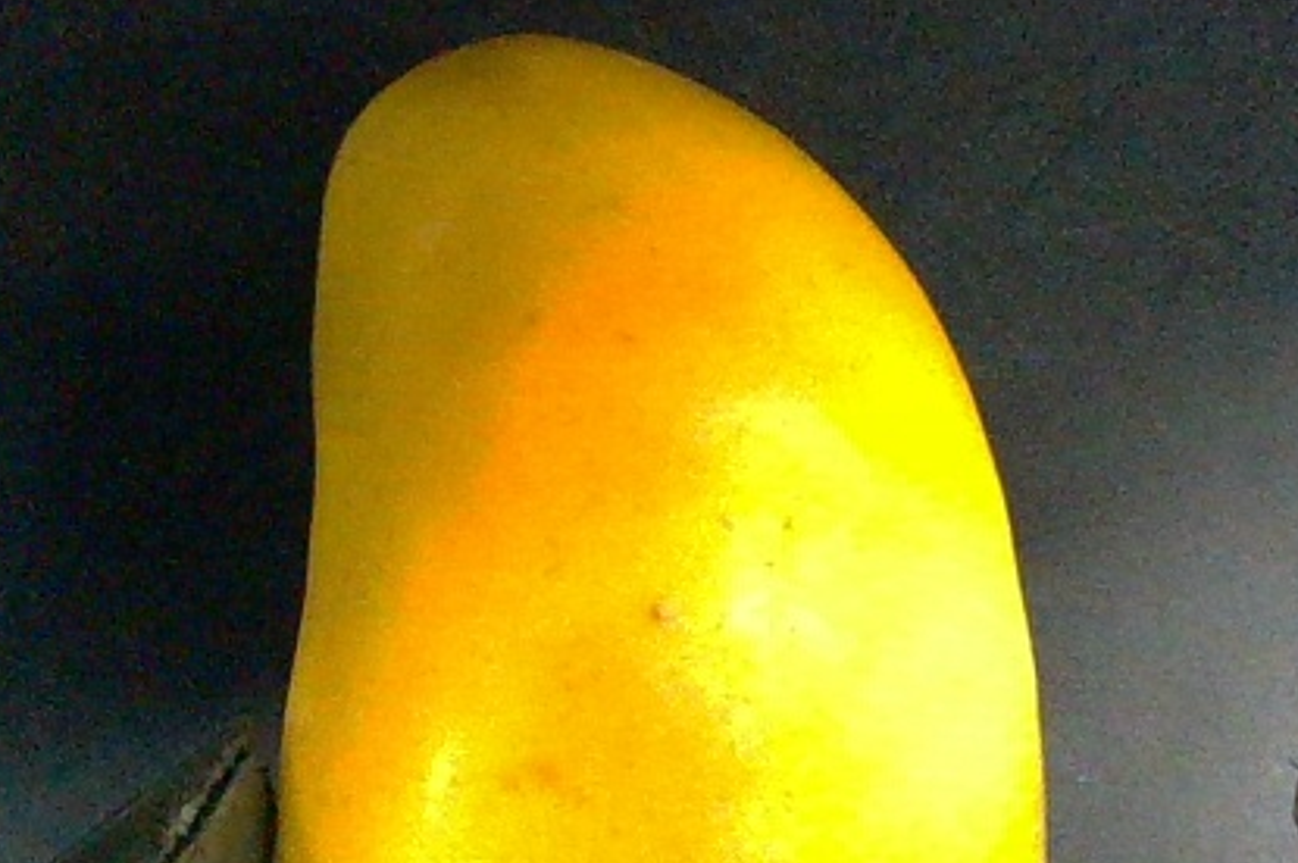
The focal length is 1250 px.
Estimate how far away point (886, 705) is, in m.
0.08
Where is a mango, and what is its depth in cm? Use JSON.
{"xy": [667, 789], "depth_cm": 8.2}
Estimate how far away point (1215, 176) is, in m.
0.15
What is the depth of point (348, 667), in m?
0.09
